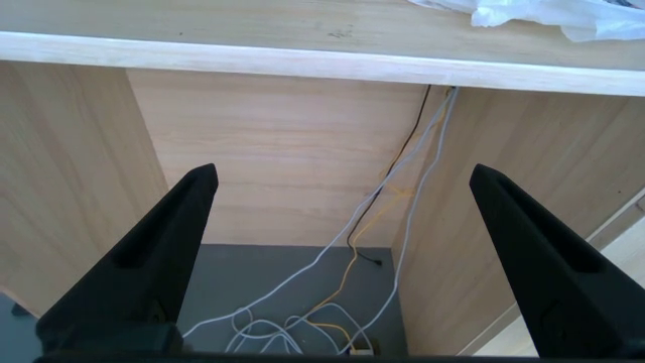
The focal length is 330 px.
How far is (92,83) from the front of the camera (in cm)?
62.1

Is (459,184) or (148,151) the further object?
(148,151)

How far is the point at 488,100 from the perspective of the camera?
62.4 centimetres

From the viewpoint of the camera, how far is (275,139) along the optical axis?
2.828 feet

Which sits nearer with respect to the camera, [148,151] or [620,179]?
[620,179]

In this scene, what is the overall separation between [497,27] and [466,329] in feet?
2.06

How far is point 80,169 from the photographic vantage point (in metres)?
0.60

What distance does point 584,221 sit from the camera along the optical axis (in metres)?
0.42

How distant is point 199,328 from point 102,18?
978mm

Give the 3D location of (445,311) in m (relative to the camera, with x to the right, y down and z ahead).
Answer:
(0.304, 0.287, 0.789)

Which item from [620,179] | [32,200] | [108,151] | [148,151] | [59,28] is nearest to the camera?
[59,28]

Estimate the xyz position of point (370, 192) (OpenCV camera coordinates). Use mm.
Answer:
(156, 6, 1003)

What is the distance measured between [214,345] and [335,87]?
822mm

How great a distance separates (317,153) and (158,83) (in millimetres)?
414

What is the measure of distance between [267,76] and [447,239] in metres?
0.56

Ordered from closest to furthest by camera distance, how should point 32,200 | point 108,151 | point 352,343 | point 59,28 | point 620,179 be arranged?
point 59,28, point 620,179, point 32,200, point 108,151, point 352,343

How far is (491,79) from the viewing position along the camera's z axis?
24.1cm

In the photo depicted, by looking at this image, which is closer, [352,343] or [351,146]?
[351,146]

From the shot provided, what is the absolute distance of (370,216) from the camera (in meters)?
1.08

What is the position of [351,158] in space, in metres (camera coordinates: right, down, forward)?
(0.089, -0.086, 0.909)

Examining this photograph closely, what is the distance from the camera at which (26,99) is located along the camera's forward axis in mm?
485

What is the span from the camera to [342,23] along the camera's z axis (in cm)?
25.3

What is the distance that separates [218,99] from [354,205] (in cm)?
51.1
